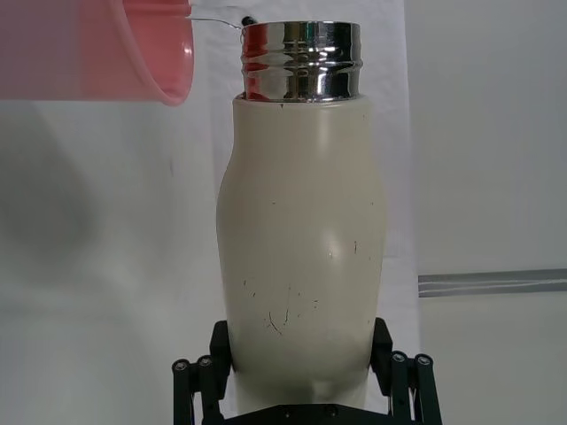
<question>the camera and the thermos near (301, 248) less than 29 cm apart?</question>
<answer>yes</answer>
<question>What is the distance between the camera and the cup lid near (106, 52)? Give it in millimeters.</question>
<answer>95 mm</answer>
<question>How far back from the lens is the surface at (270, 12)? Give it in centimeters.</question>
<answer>53.5 cm</answer>
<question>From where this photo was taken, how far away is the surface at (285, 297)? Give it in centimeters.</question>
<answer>12.8 cm</answer>
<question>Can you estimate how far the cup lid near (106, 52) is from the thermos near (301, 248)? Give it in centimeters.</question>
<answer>8.2 cm</answer>
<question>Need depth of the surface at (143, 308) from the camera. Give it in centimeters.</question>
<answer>26.7 cm</answer>
